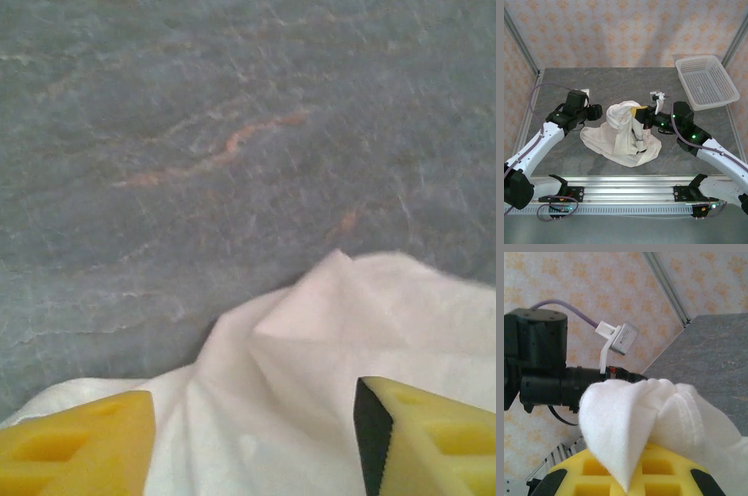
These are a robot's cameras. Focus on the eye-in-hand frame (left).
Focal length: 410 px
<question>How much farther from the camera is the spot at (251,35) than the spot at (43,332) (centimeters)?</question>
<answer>11.3 centimeters</answer>
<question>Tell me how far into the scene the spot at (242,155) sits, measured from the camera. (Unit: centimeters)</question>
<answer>32.5 centimeters</answer>
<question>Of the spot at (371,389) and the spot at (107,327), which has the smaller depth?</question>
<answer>the spot at (371,389)</answer>
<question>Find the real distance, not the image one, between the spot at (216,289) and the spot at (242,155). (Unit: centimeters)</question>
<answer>11.1 centimeters</answer>
